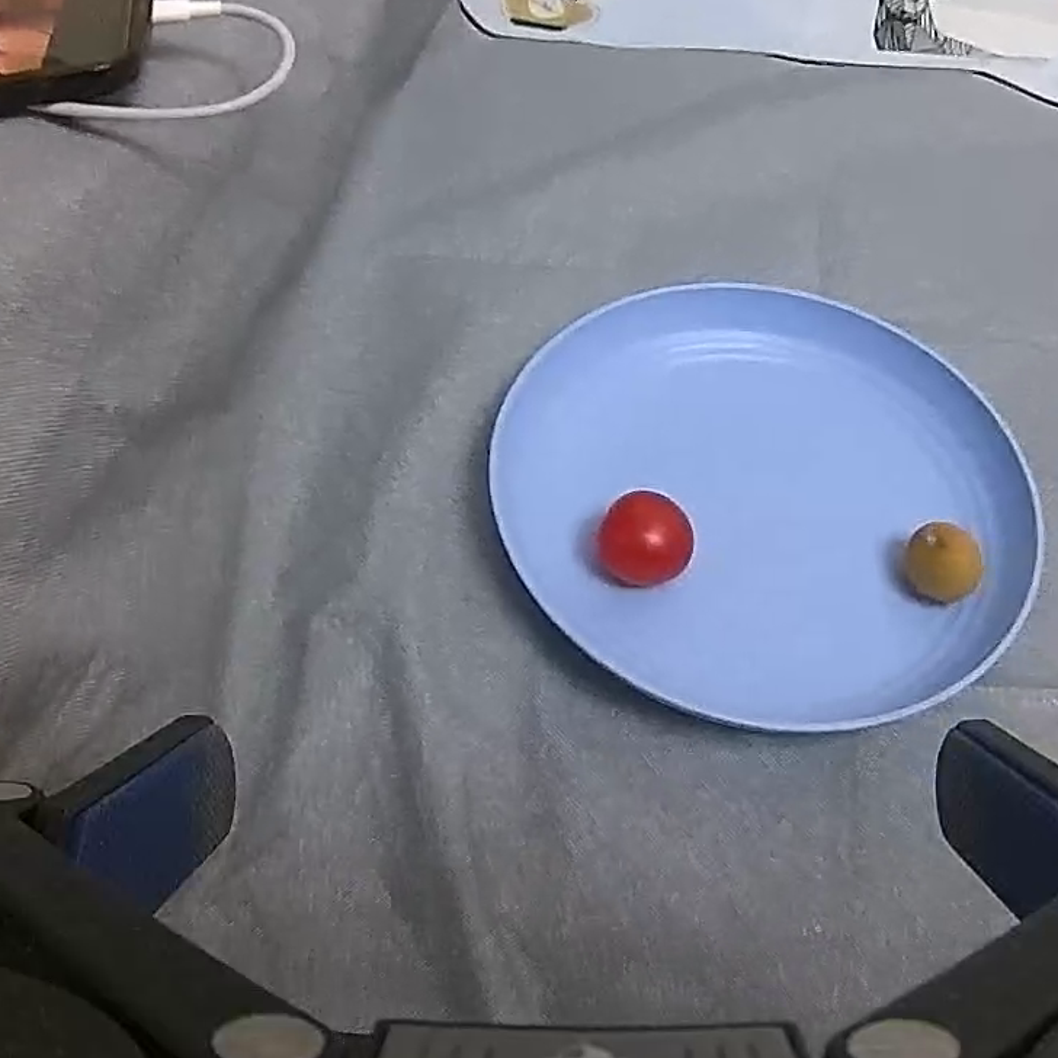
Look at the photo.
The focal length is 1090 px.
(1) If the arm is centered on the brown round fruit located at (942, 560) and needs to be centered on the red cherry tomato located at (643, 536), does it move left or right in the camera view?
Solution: left
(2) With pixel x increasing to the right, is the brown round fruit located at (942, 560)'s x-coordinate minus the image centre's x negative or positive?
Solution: positive
